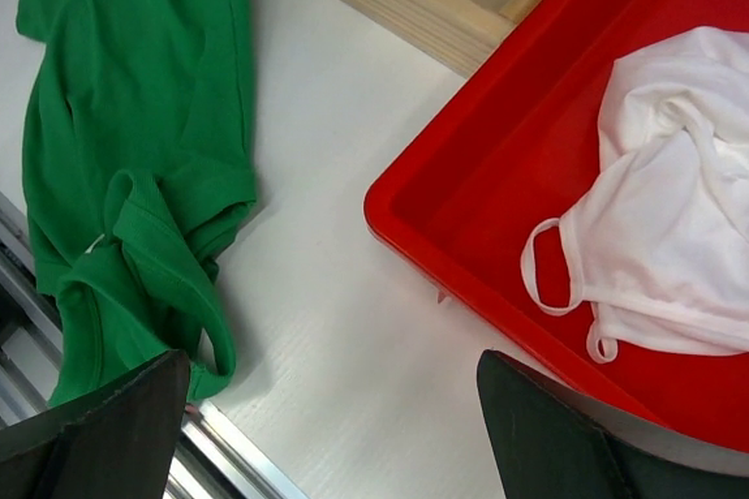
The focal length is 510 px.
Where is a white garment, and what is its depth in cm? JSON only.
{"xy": [654, 240], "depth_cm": 28.0}
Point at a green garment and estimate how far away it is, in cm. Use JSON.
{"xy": [140, 175], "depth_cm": 31.7}
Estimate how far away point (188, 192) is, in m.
0.34
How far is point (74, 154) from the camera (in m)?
0.38
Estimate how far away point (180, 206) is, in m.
0.34
